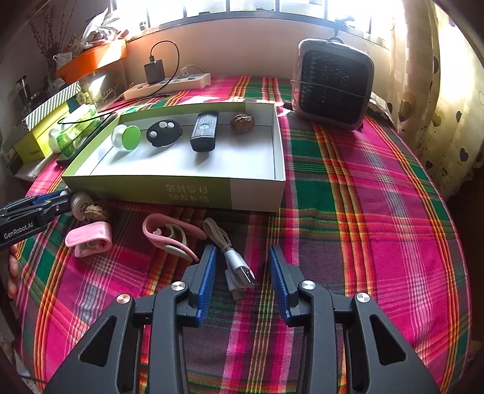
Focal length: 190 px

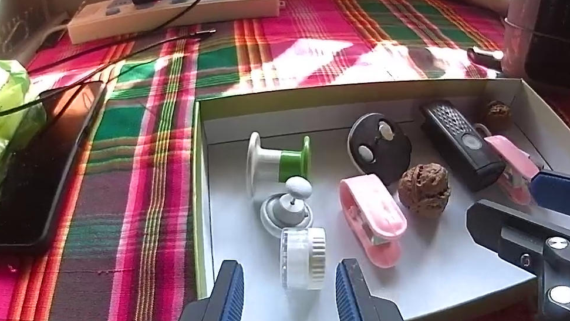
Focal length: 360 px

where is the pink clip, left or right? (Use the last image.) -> Right
